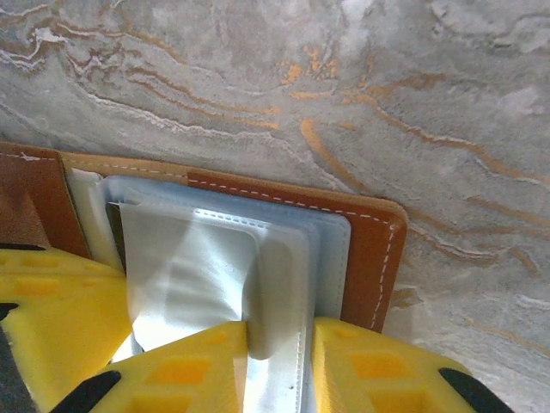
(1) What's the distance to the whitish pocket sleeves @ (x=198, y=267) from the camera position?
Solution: The picture puts the whitish pocket sleeves @ (x=198, y=267) at a depth of 90 mm.
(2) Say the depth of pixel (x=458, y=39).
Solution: The distance from the camera to pixel (x=458, y=39) comes out to 60 mm.
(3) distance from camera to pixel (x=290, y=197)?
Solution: Seen from the camera, pixel (x=290, y=197) lies at a depth of 84 mm.
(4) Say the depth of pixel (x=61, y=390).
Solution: In camera coordinates, pixel (x=61, y=390) has a depth of 86 mm.
